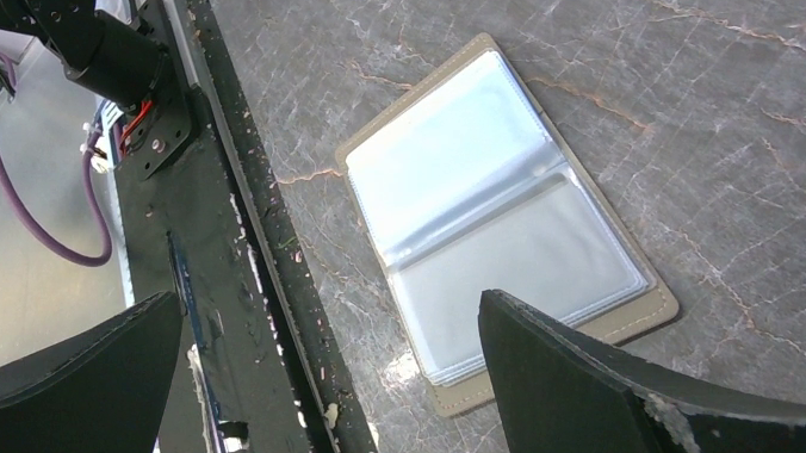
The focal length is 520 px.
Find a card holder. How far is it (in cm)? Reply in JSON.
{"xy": [498, 222], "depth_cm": 22.6}
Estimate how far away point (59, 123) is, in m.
0.564
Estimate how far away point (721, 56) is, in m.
0.198
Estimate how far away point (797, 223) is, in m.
0.172
